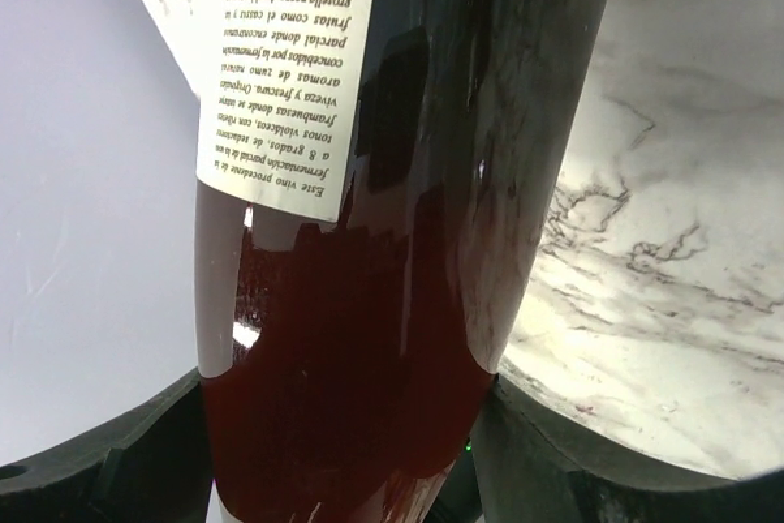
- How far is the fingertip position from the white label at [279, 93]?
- Around 90 millimetres
